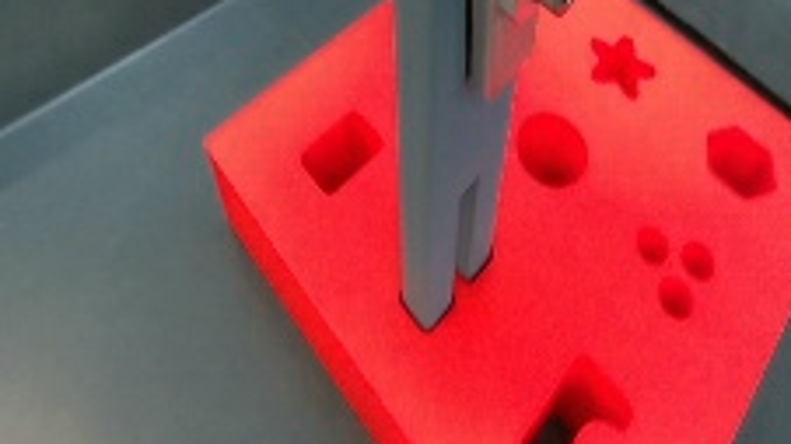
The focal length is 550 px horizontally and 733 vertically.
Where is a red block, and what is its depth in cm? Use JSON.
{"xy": [586, 277], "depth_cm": 23.2}
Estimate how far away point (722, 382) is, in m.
0.212
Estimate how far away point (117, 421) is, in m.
0.238
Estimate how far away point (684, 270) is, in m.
0.236
